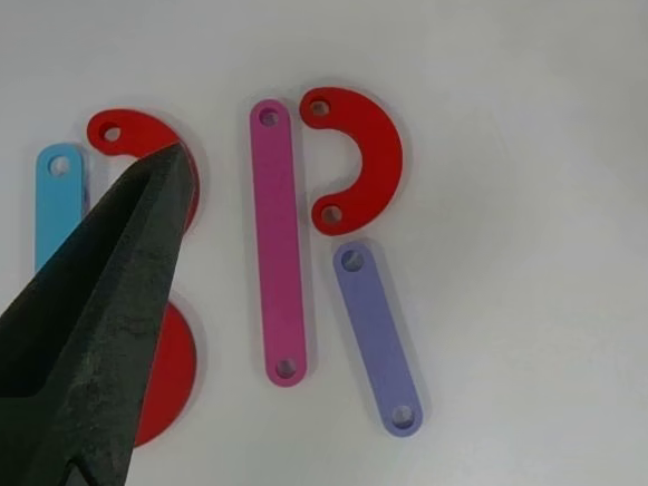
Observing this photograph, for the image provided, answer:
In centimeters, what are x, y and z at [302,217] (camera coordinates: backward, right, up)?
(-33.4, -0.8, 1.2)

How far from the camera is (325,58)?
34.3cm

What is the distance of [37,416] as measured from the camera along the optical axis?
7.8cm

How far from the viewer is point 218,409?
0.326 metres

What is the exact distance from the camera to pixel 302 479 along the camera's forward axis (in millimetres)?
319

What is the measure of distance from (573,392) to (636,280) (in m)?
0.059

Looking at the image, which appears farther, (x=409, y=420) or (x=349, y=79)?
(x=349, y=79)

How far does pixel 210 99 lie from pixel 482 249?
0.146 meters

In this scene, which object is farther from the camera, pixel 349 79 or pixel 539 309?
pixel 349 79

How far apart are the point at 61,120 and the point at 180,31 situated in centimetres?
6.9

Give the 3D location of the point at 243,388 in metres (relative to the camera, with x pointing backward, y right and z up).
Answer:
(-0.326, -0.034, -0.063)

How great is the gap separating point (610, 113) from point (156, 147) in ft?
0.699

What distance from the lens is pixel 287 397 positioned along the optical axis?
12.77 inches

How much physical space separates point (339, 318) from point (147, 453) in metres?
0.100

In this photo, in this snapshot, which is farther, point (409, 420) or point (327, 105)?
point (327, 105)

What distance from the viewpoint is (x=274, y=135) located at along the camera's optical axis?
1.094 ft

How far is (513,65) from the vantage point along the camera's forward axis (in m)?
0.335

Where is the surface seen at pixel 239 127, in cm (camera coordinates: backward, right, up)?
(-34.2, -3.8, 5.4)

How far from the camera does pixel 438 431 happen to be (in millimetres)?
317

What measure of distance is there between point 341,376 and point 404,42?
0.159 metres

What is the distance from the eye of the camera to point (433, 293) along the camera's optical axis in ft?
1.065
